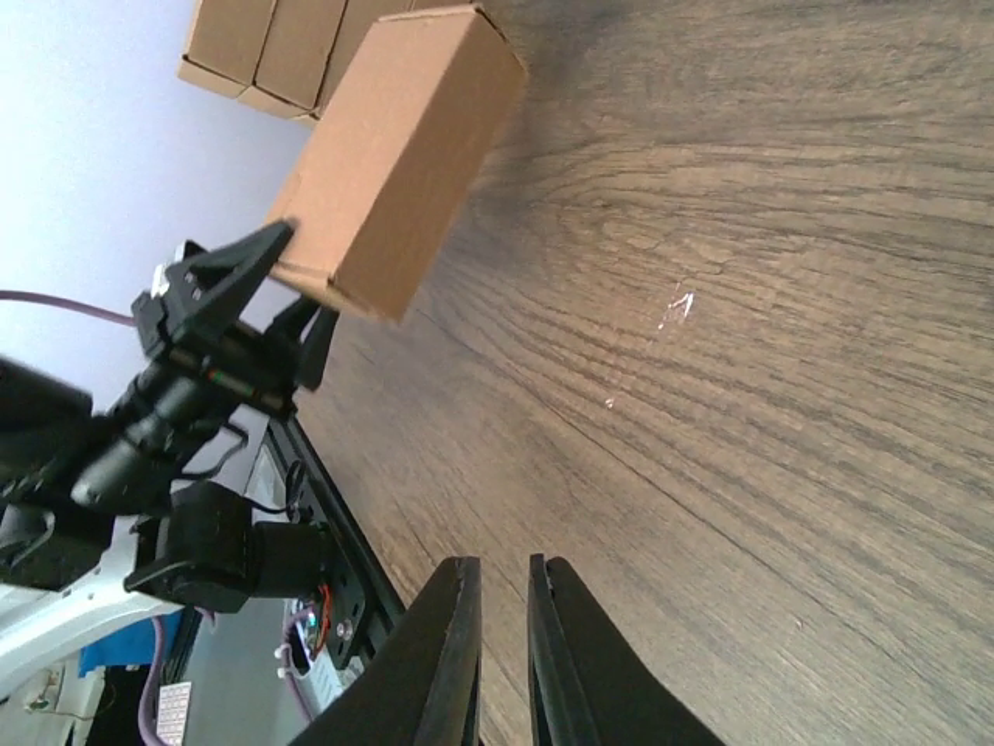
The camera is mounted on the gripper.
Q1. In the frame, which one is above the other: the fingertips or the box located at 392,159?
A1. the box located at 392,159

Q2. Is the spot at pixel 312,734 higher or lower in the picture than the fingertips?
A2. lower

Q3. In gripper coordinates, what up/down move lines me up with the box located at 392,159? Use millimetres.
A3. 37 mm up

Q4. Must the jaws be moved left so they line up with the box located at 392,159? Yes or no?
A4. yes

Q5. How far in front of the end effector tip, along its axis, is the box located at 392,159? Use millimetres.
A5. 283 mm

